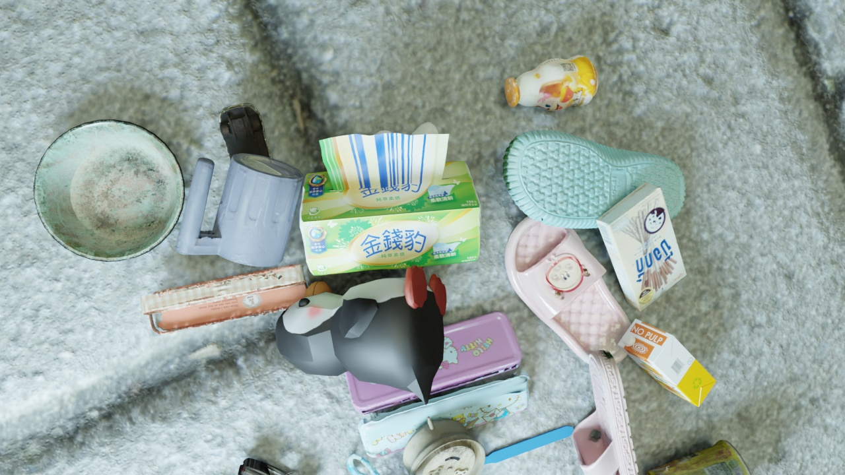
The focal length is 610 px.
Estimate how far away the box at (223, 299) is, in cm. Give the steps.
Edge pixels: (143, 314), (305, 282)
Real size ≈ 19.0 cm
Size in pixels = √((305 − 143)² + (314 − 282)²) = 165 px
Depth = focal length × real size ÷ size in pixels = 610 × 19.0 ÷ 165 = 70.2 cm
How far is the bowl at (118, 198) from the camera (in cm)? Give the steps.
Edge pixels: (33, 191), (184, 191)
Real size ≈ 17.1 cm
Size in pixels = 184 − 33 = 151 px
Depth = focal length × real size ÷ size in pixels = 610 × 17.1 ÷ 151 = 69.1 cm
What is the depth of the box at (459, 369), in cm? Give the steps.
Edge pixels: (354, 408), (522, 355)
Real size ≈ 21.2 cm
Size in pixels = √((522 − 354)² + (408 − 355)²) = 176 px
Depth = focal length × real size ÷ size in pixels = 610 × 21.2 ÷ 176 = 73.5 cm
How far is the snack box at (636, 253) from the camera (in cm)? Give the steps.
Edge pixels: (625, 196), (661, 294)
Real size ≈ 12.9 cm
Size in pixels = √((661 − 625)² + (294 − 196)²) = 104 px
Depth = focal length × real size ÷ size in pixels = 610 × 12.9 ÷ 104 = 75.7 cm
